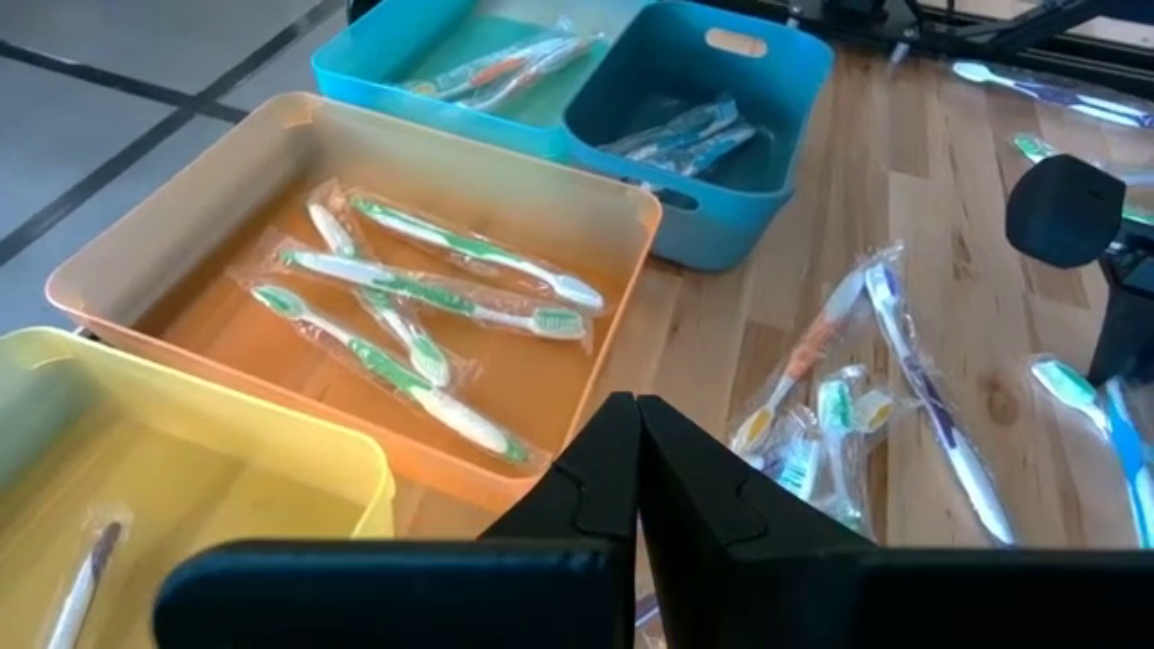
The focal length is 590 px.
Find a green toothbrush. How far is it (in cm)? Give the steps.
Position in the image: (554, 323)
Opposite edges: (282, 259), (584, 329)
Apparent span = √((584 − 282)² + (329 − 259)²) = 310 px
Actual span ≈ 18.7 cm
Depth = focal length × actual span / apparent span = 590 × 18.7 / 310 = 35.6 cm
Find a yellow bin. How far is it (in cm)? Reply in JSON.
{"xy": [137, 442], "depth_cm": 28.7}
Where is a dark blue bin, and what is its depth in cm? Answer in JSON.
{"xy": [662, 73], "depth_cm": 47.3}
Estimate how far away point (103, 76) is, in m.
1.928
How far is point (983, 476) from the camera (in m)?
0.298
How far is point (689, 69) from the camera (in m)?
0.468
